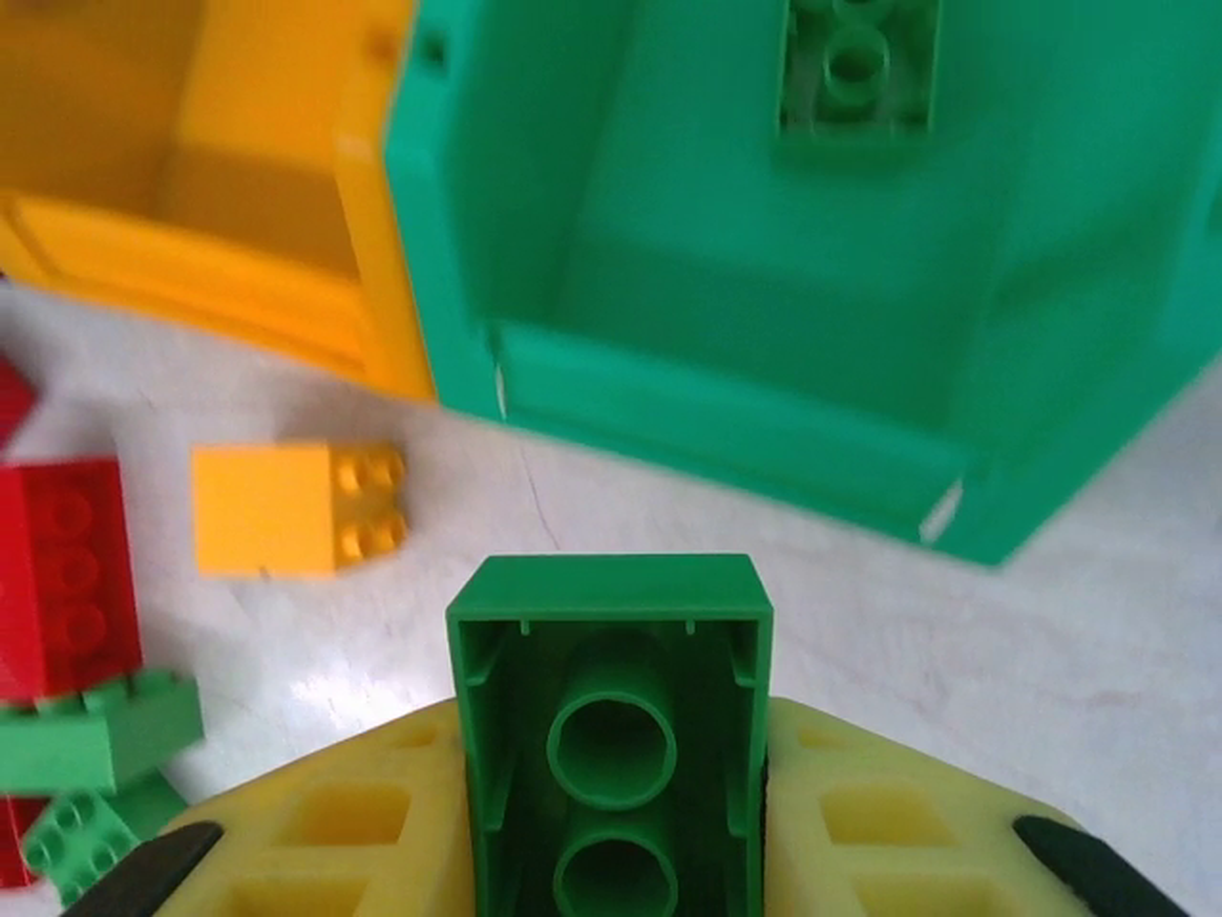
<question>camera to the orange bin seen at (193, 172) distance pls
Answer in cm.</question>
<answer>Approximately 20.9cm.</answer>
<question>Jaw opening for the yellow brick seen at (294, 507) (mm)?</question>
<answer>Approximately 31mm.</answer>
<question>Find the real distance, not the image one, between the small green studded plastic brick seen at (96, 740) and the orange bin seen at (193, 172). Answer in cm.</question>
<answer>Approximately 15.5cm.</answer>
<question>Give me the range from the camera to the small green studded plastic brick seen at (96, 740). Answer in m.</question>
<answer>Approximately 0.193m.</answer>
